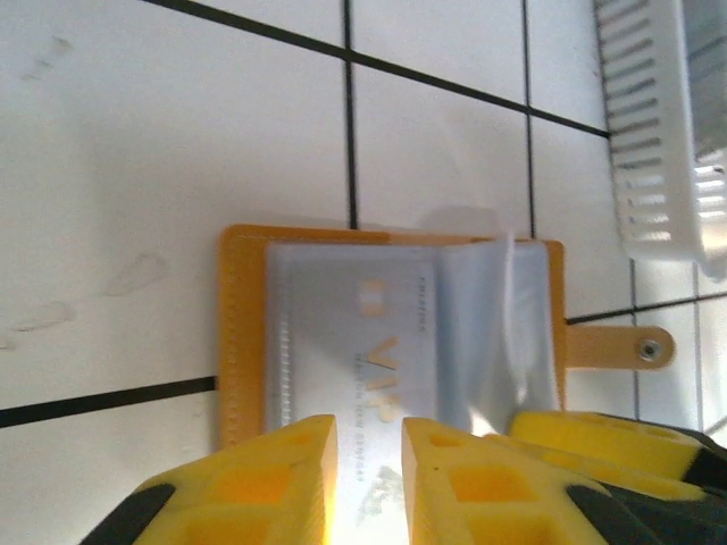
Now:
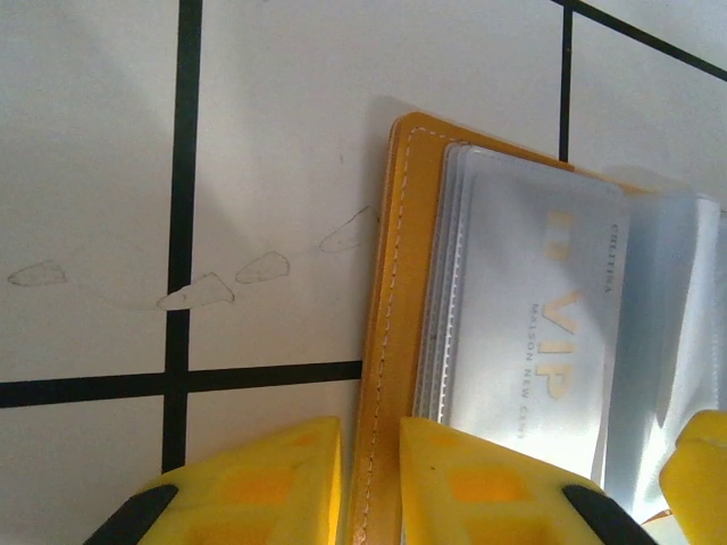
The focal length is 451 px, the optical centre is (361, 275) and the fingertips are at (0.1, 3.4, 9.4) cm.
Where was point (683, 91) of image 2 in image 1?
[470, 121]
